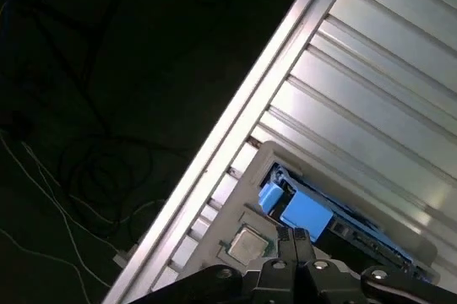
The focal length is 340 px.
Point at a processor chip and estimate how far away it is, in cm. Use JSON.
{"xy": [247, 246], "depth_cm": 33.9}
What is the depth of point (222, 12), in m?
1.204
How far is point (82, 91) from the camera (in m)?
1.146
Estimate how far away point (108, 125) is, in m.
1.198
